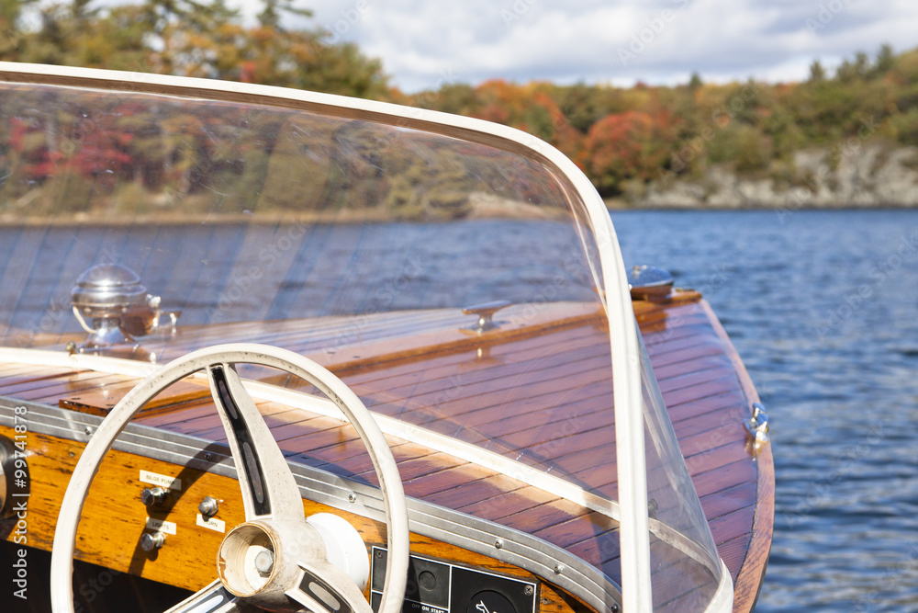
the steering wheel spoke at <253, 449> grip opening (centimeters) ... 4
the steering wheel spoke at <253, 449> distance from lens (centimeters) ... 107
